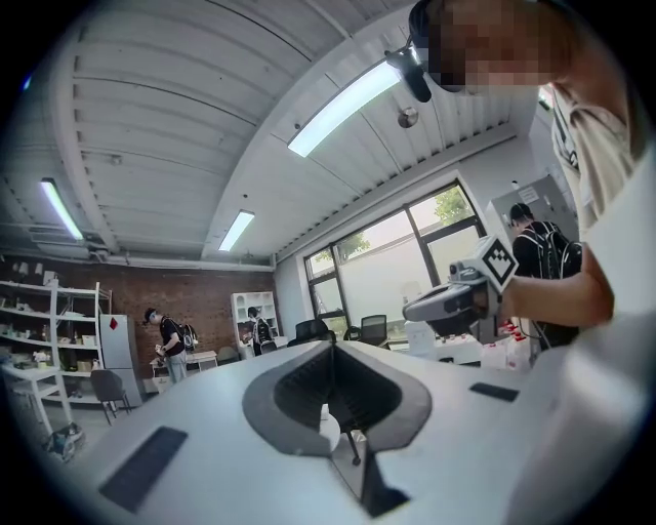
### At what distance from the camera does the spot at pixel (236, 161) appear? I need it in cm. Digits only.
135.5

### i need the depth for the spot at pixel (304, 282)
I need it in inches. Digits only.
145.9

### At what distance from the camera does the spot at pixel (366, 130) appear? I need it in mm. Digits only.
1331

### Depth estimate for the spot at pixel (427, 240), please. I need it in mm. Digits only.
2152

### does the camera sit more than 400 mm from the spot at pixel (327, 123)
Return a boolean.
True

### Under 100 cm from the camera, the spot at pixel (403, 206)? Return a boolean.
False

